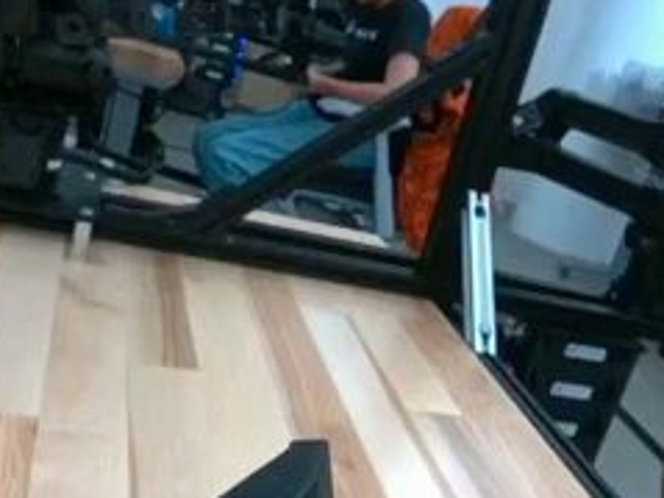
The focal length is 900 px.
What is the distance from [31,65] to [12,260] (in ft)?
0.48

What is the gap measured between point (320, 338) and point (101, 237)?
0.21m

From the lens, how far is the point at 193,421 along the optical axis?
500 mm

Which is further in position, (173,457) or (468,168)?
(468,168)

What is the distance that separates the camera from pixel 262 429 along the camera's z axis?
51.3 centimetres

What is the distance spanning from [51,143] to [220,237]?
0.500 ft

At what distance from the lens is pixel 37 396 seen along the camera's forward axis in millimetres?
485

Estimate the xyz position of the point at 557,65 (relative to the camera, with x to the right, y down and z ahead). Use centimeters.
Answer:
(94.1, -75.8, 373.8)

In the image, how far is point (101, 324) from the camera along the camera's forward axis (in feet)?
1.96

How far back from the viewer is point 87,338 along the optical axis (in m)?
0.57

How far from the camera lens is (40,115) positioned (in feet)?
2.36

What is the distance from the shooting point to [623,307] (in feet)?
3.09

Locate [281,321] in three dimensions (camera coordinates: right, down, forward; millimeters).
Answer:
(-36, 55, 682)

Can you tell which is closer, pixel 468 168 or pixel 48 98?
pixel 48 98

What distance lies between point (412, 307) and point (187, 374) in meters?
0.30

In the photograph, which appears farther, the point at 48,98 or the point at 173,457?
the point at 48,98

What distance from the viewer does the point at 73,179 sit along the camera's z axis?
75.2cm
